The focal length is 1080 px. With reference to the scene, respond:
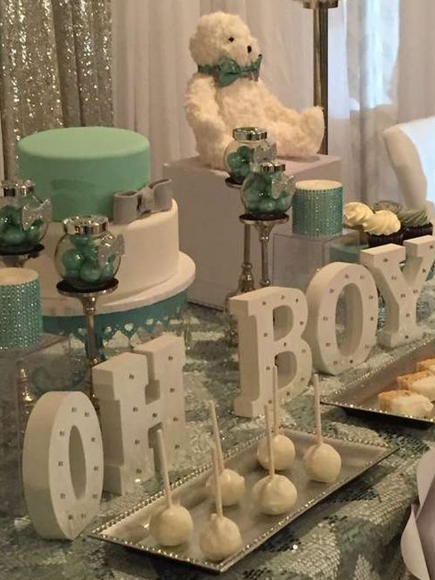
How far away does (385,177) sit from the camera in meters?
2.92

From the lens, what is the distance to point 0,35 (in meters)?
1.82

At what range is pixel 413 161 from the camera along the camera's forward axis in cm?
202

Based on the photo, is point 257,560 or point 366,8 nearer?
point 257,560

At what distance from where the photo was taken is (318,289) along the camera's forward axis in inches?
48.3

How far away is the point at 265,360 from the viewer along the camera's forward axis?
1147mm

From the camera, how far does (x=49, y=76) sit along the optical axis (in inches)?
73.9

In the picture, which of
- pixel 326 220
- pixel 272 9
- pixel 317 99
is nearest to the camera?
pixel 326 220

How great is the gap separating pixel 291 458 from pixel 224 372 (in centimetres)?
28

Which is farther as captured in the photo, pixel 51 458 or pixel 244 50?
pixel 244 50

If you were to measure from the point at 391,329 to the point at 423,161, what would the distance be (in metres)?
0.78

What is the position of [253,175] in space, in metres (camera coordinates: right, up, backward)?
(0.04, 0.13, -1.25)

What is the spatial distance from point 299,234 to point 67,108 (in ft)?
2.47

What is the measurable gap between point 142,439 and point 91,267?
0.55 feet

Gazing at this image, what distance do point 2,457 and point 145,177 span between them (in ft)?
1.25

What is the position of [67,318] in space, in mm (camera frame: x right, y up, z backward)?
(-163, -31, -1183)

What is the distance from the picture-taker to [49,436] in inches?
35.1

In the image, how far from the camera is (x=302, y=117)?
5.06 ft

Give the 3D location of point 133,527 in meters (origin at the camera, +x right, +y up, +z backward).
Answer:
(-0.07, -0.20, -0.92)

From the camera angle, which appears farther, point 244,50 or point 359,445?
point 244,50

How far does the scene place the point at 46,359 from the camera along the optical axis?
0.99 meters

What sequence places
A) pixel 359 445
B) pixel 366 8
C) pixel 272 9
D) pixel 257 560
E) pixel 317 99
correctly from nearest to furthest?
pixel 257 560 → pixel 359 445 → pixel 317 99 → pixel 272 9 → pixel 366 8

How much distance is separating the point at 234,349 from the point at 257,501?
423mm
